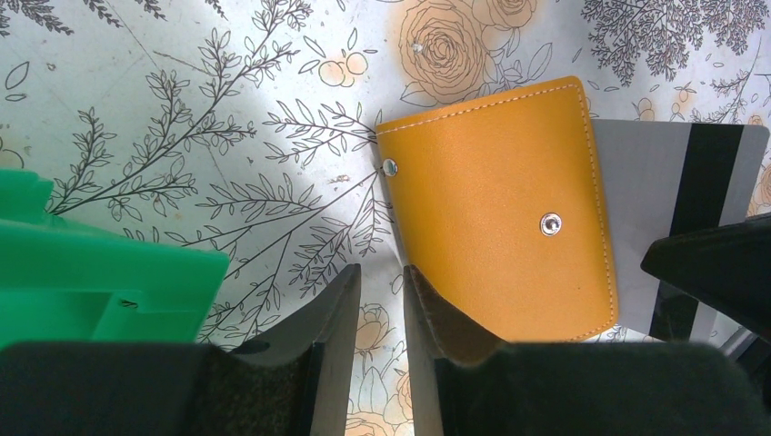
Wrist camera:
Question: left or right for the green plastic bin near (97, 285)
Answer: left

